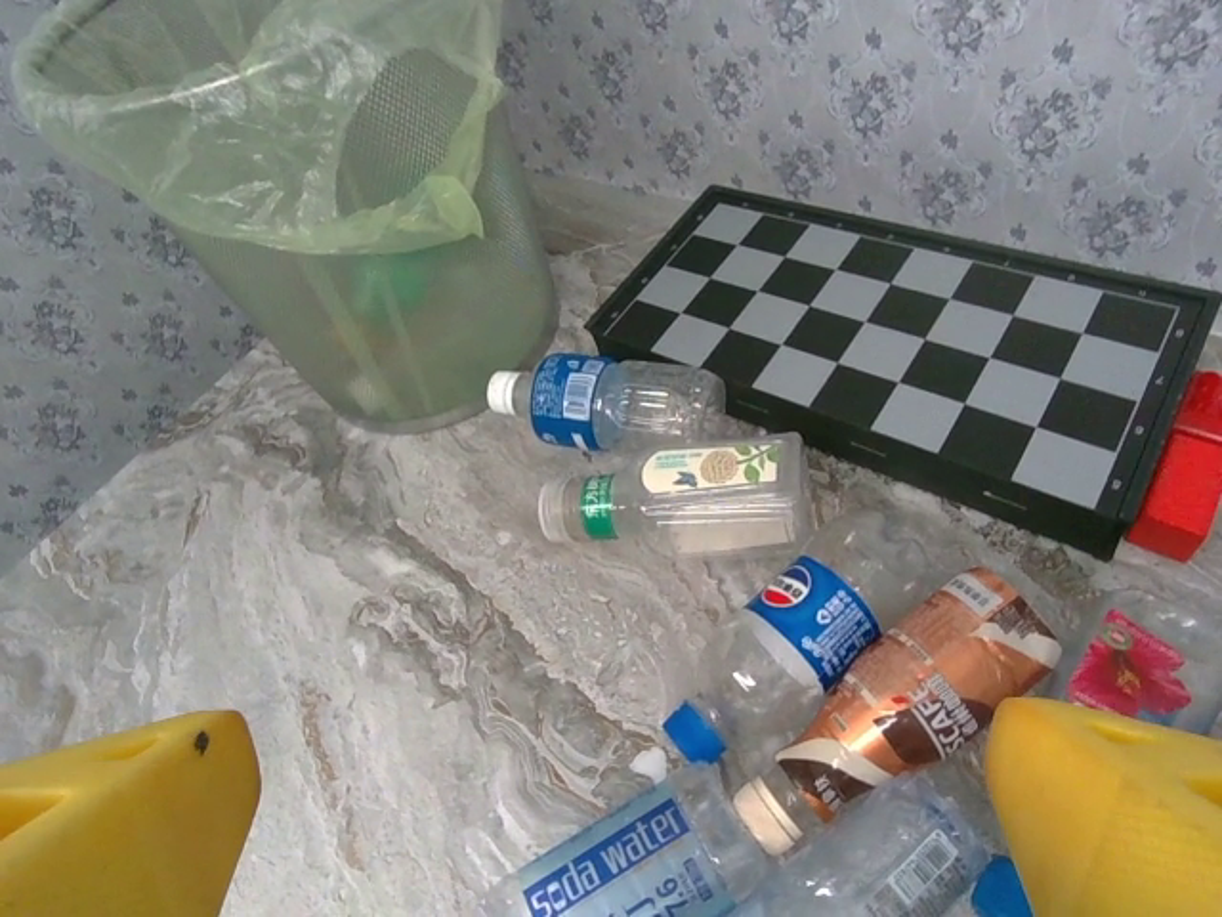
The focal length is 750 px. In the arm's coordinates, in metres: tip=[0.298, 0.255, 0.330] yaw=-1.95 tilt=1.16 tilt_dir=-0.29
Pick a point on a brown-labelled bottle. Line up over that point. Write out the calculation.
Brown-labelled bottle: at (917, 709)
Going straight down, the gripper lands: below the picture
Error right in the picture ≈ 0.079 m
Error up in the picture ≈ 0.094 m
Picture right, in the arm's axes = (cos(yaw), sin(yaw)) = (cos(-1.95), sin(-1.95)) = (-0.370, -0.929)
Picture up, in the arm's axes = (-sin(yaw), cos(yaw)) = (0.929, -0.370)
Move = error right * picture right + error up * picture up = 0.079 * (-0.370, -0.929) + 0.094 * (0.929, -0.370) = (0.058, -0.108) m
Target = tip + move = (0.298, 0.255) + (0.058, -0.108) = (0.356, 0.147) m
Distance to move = sqrt(0.058^2 + (-0.108)^2) = 0.123 m
Lined up to begin with (within 0.02 m)? 0.123 >= 0.02, so no
